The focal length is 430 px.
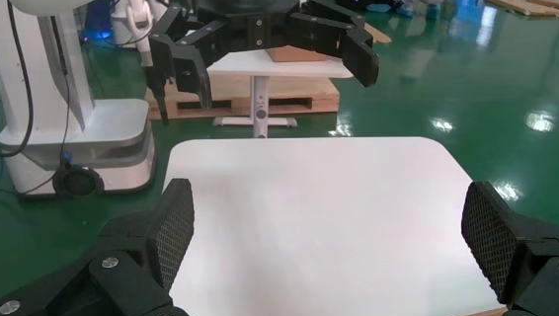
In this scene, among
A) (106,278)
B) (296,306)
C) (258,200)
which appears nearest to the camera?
(106,278)

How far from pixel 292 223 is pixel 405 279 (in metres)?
0.19

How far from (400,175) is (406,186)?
1.41 inches

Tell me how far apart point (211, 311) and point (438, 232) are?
356 mm

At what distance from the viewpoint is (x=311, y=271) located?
0.60m

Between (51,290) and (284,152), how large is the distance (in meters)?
0.77

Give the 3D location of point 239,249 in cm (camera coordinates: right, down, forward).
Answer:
(-5.8, 13.4, 63.2)

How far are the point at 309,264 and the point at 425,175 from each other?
1.006 feet

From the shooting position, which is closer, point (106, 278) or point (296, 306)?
point (106, 278)

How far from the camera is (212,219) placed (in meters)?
0.69

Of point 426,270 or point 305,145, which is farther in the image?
point 305,145

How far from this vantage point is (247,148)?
2.880ft

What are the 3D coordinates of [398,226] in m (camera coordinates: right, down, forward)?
(0.187, 0.108, 0.664)

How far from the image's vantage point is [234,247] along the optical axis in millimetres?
635

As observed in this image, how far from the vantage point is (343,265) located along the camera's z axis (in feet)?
1.97

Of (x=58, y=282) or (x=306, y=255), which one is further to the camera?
(x=306, y=255)

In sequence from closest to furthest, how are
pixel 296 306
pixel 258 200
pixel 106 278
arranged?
pixel 106 278 → pixel 296 306 → pixel 258 200

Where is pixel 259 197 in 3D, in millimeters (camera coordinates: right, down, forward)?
(-33, 68, 737)

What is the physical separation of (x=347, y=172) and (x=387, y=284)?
26.8 centimetres

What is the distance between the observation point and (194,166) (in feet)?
2.72

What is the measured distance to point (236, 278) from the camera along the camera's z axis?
58.4cm

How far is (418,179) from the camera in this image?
76.6cm

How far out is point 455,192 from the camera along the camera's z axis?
0.73 metres
